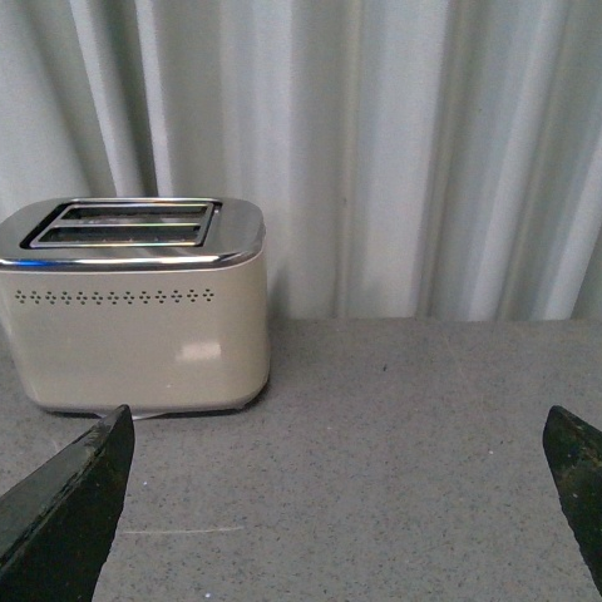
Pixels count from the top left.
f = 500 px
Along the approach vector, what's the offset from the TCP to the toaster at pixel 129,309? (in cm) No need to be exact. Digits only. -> 29
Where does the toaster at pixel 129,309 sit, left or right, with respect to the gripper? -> left
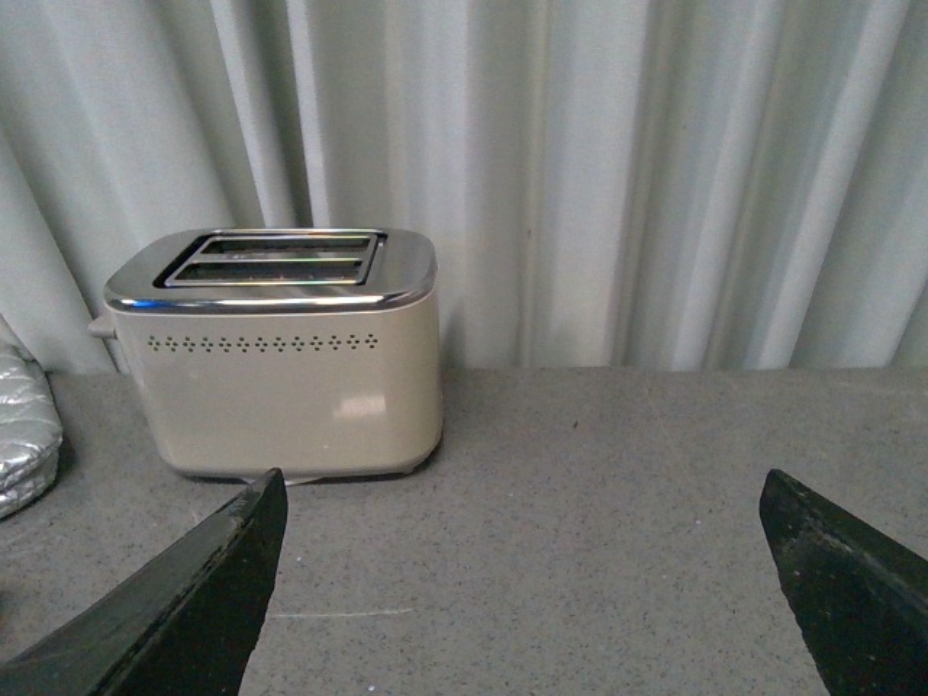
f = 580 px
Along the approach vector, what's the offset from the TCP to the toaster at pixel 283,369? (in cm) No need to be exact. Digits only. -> 29
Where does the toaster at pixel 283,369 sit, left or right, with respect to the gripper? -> left
